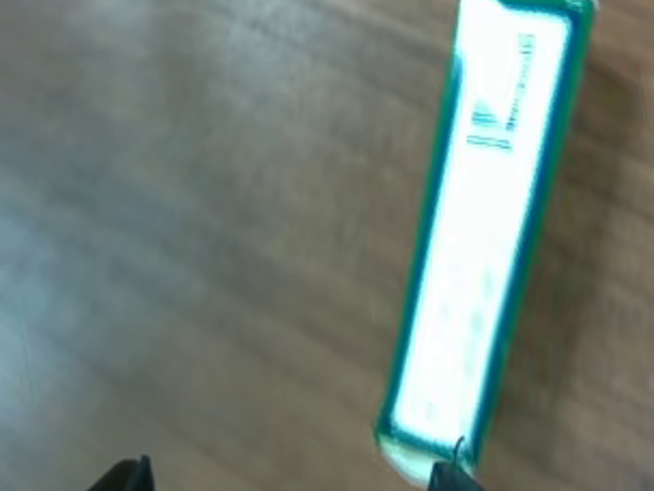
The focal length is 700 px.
Distance of the surface at <308, 386> from the lens? 18.5 cm.
Distance, the surface at <308, 386> to the surface at <110, 453>? 6.5 cm.
Depth reading at the surface at <196, 121>? 18.4 cm.
How far does the surface at <599, 100> lie from the point of view of this shot? 16.2 cm.
Give me the range from the camera to the surface at <110, 453>. 20.2 cm.
Checking: how far is the surface at <536, 416> from my camera right now? 17.3 cm.
What depth does the camera see the surface at <577, 382> at? 16.9 cm.
